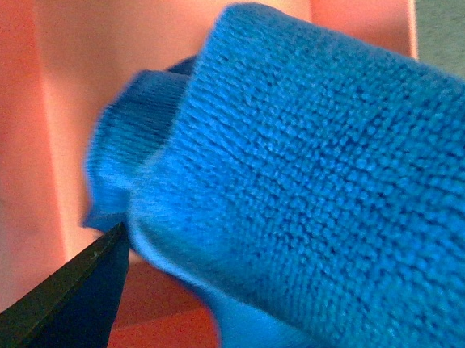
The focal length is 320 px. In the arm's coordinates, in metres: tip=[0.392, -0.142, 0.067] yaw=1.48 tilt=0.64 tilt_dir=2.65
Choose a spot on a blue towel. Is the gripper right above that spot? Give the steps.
Blue towel: pixel (310, 195)
Where the gripper would land: (254, 230)
Error right in the image ≈ 0.001 m
Error up in the image ≈ 0.013 m
Image right, in the arm's axes = (cos(yaw), sin(yaw)) = (cos(1.48), sin(1.48)) = (0.091, 0.996)
Image up, in the arm's axes = (-sin(yaw), cos(yaw)) = (-0.996, 0.091)
Move = error right * image right + error up * image up = 0.001 * (0.091, 0.996) + 0.013 * (-0.996, 0.091) = (-0.013, 0.002) m
Goal = tip + move = (0.392, -0.142) + (-0.013, 0.002) = (0.379, -0.140) m
Length of the move = sqrt((-0.013)^2 + 0.002^2) = 0.013 m
Lined up (within 0.02 m)? 0.013 < 0.02, so yes
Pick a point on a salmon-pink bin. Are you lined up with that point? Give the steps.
Salmon-pink bin: pixel (92, 56)
Where the gripper would land: (254, 230)
Error right in the image ≈ -0.070 m
Error up in the image ≈ 0.104 m
Image right, in the arm's axes = (cos(yaw), sin(yaw)) = (cos(1.48), sin(1.48)) = (0.091, 0.996)
Image up, in the arm's axes = (-sin(yaw), cos(yaw)) = (-0.996, 0.091)
Move = error right * image right + error up * image up = -0.070 * (0.091, 0.996) + 0.104 * (-0.996, 0.091) = (-0.110, -0.060) m
Goal = tip + move = (0.392, -0.142) + (-0.110, -0.060) = (0.282, -0.202) m
Length of the move = sqrt((-0.110)^2 + (-0.060)^2) = 0.125 m
Lined up (within 0.02 m)? 0.125 >= 0.02, so no
